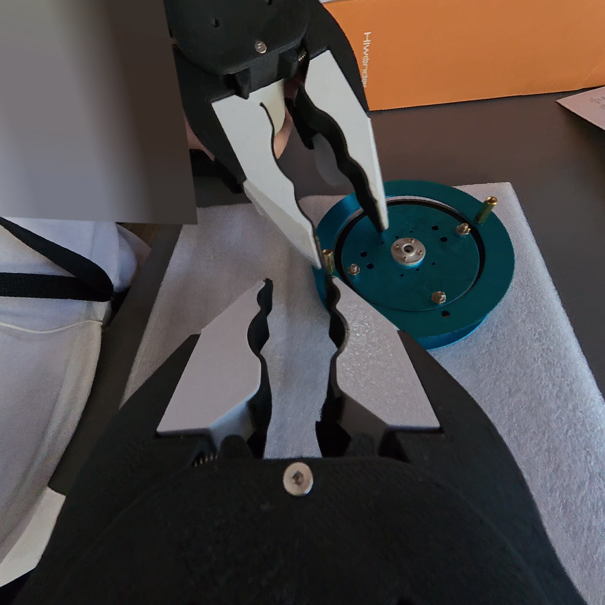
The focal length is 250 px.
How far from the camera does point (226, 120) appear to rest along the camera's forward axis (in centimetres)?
13.1

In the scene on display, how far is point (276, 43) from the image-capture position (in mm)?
130

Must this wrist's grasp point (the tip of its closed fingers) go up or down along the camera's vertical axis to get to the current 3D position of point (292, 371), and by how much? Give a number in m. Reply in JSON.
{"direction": "down", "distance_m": 0.057}

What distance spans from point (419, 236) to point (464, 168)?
11.4 cm

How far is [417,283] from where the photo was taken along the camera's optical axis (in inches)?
5.90

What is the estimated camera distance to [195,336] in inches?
3.66

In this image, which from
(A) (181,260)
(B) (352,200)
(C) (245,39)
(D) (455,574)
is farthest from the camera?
(A) (181,260)

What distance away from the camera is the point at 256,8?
12.6cm

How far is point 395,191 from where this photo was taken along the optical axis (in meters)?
0.181

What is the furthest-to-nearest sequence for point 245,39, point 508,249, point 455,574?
point 508,249, point 245,39, point 455,574

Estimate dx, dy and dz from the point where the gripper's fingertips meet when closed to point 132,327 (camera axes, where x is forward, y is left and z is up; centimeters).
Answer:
(4.6, 13.2, -3.3)

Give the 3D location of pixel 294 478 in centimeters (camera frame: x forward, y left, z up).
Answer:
(5.2, 0.2, -3.6)

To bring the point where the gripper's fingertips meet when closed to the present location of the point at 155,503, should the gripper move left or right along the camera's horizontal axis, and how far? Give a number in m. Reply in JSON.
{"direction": "left", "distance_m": 0.026}

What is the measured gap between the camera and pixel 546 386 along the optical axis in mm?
138

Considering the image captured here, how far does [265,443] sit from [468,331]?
0.134 metres

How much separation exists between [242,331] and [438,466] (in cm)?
7.0

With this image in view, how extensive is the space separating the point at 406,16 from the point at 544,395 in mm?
295

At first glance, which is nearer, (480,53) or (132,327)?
(132,327)

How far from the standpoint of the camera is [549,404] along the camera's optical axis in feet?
0.441

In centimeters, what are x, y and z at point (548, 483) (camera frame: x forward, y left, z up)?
(12.1, -11.7, -8.6)

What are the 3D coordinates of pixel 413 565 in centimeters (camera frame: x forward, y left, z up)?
(4.0, -1.8, -4.1)

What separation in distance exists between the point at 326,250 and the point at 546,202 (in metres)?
0.178

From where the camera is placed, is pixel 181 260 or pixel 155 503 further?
pixel 181 260

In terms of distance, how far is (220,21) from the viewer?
0.407 feet

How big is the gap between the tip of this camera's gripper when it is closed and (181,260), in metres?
0.124

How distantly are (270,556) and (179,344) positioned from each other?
0.166m

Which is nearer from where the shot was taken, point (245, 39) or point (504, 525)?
point (504, 525)
